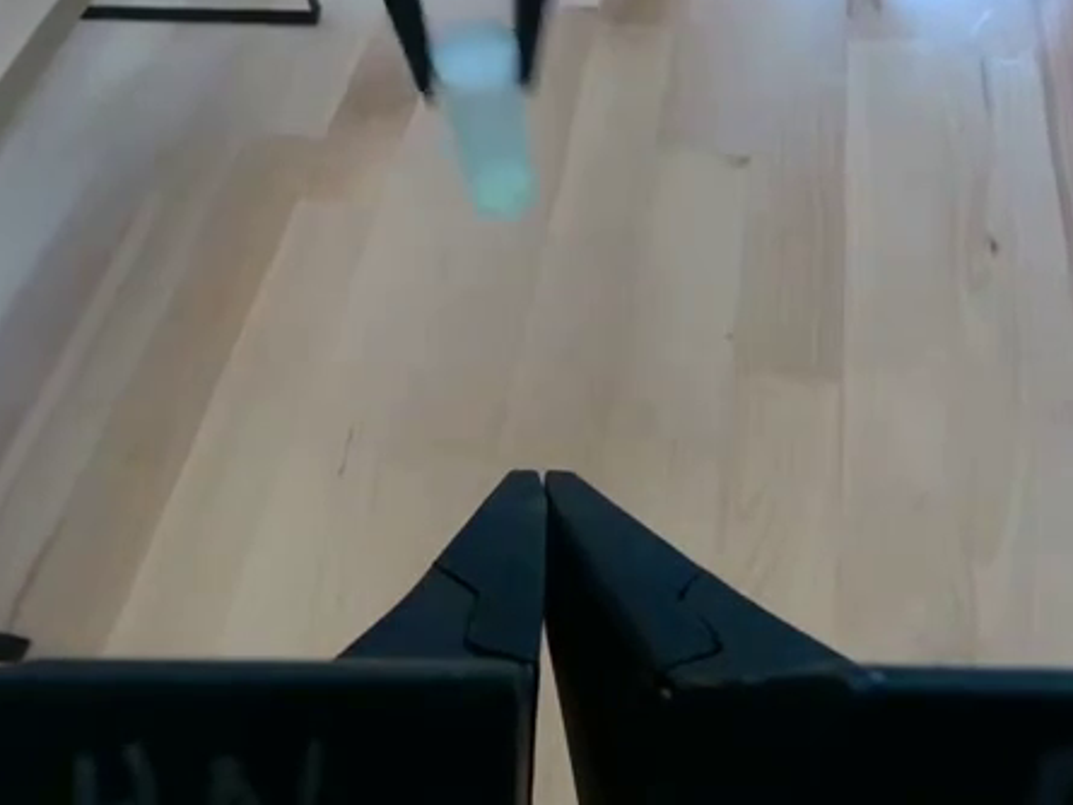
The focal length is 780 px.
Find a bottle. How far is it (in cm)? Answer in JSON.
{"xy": [476, 66], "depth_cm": 22.6}
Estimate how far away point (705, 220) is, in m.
0.389
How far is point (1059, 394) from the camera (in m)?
0.321
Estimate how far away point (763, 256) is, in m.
0.374
